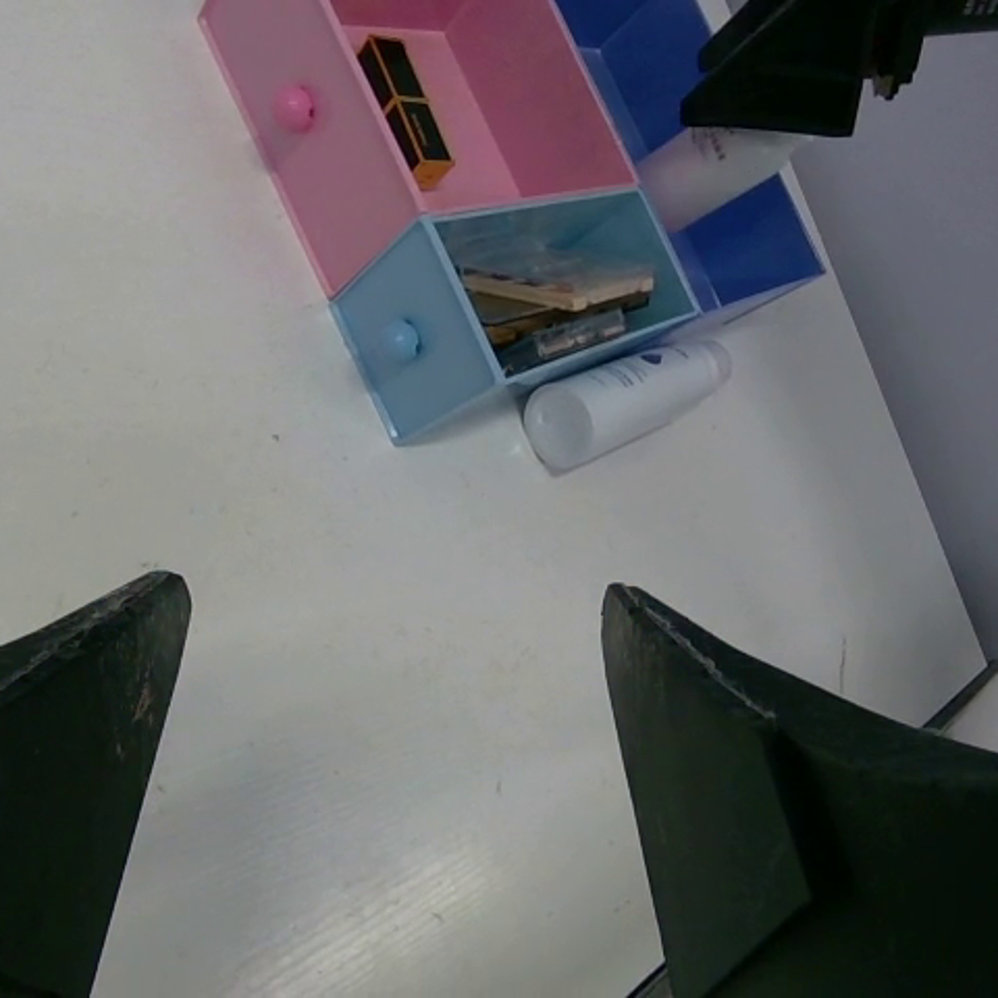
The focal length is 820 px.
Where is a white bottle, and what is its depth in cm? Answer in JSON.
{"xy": [581, 416], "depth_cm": 40.1}
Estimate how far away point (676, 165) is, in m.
0.429
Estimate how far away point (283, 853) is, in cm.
29.4
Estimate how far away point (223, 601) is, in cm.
30.7
